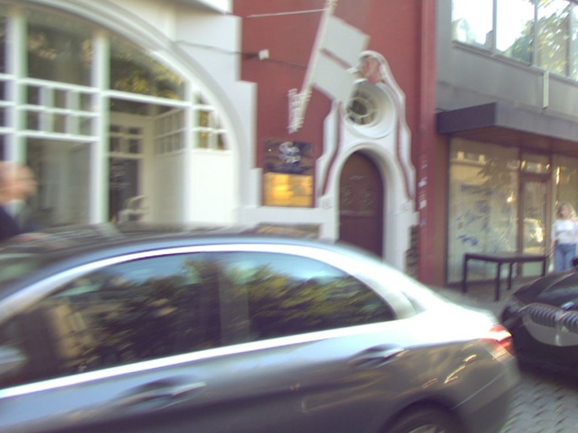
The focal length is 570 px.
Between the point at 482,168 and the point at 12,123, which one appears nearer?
the point at 12,123

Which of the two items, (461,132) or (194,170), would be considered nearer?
(194,170)

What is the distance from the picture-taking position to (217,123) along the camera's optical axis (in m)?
7.80

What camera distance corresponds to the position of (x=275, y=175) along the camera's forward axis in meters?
7.98

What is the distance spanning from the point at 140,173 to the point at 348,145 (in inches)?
118

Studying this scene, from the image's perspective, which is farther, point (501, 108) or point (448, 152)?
point (448, 152)

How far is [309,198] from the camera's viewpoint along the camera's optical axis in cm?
838

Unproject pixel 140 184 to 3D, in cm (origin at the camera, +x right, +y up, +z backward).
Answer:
(-204, 42, -838)

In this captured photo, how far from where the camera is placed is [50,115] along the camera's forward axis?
6589 mm

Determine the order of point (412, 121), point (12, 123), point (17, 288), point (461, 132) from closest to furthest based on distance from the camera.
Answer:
1. point (17, 288)
2. point (12, 123)
3. point (412, 121)
4. point (461, 132)

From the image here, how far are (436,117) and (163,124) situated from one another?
4643 mm

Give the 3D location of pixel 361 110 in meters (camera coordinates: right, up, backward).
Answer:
(1.33, 1.88, -10.52)

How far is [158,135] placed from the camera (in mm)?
8347

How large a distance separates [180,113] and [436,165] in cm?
452

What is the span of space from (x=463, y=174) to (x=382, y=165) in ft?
6.37

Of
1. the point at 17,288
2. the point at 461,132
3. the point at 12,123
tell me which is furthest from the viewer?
the point at 461,132

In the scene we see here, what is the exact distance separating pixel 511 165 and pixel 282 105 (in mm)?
5515

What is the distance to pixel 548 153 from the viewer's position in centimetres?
1181

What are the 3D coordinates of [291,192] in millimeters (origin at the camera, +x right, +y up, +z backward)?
(45, 331, -8168)

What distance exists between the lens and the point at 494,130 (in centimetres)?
951

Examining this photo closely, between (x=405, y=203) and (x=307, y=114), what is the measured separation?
2.28m

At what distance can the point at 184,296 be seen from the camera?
3.62 meters

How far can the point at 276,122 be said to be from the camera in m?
8.06
